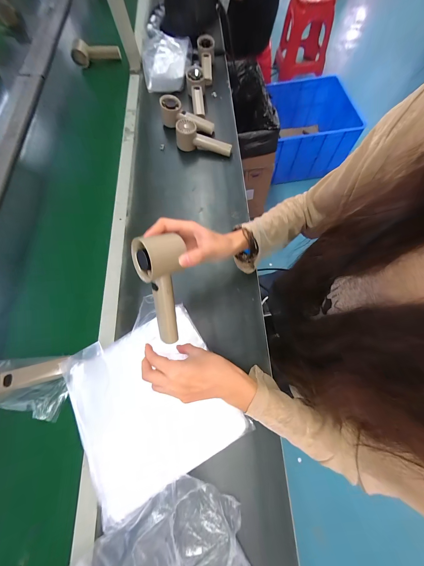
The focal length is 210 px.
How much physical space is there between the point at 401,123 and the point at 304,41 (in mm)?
2285

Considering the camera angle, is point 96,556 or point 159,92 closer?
point 96,556

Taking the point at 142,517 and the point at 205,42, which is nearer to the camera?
the point at 142,517

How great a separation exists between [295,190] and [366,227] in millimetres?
1417

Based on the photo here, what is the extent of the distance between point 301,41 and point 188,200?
6.823 ft

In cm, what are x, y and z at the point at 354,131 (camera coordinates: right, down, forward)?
(77.7, -83.4, 107.6)

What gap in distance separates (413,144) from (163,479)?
545 mm

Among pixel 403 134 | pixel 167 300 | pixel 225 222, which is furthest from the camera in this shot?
pixel 225 222

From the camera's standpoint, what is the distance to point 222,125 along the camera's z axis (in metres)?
0.717

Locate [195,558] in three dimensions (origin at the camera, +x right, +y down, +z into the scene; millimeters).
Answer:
(-22, 410, 352)

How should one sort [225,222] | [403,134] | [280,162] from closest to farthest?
[403,134] < [225,222] < [280,162]

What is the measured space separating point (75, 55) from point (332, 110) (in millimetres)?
1521

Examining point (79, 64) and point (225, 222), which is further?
point (79, 64)

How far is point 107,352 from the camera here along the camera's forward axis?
417mm

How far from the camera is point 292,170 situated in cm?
128.1

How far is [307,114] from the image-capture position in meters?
1.369

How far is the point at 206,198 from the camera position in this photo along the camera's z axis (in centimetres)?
54.4

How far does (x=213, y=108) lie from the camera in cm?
67.4

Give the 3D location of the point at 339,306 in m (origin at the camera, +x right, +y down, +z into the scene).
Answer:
(0.170, 0.029, 0.277)

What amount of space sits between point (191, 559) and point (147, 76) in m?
1.094

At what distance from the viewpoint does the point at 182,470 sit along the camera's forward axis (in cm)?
37.1

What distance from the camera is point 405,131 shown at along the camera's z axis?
19.1 cm

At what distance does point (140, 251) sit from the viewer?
280mm
